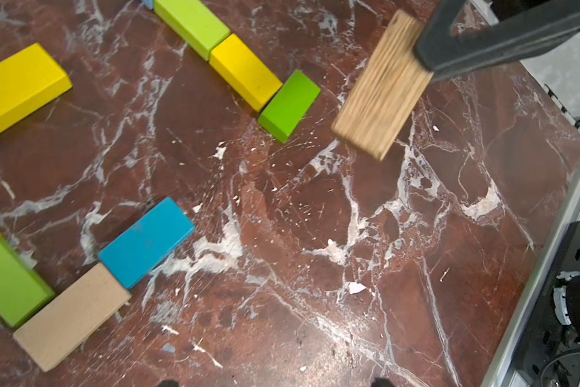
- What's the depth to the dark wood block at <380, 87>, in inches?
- 5.8 inches
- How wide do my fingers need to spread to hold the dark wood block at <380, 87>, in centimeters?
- 2.9 centimeters
